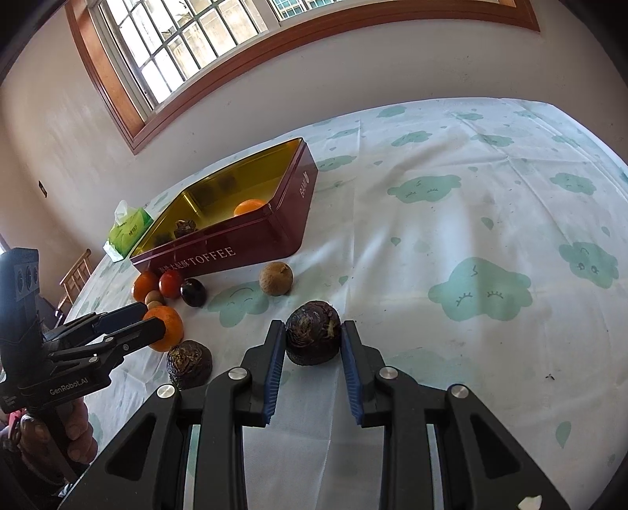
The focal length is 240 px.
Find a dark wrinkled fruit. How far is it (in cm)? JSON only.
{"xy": [313, 328], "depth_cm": 11.4}
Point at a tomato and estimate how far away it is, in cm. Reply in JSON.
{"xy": [171, 280], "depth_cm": 22.6}
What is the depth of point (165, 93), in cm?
75.1
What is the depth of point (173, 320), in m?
0.18
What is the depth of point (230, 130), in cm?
67.2
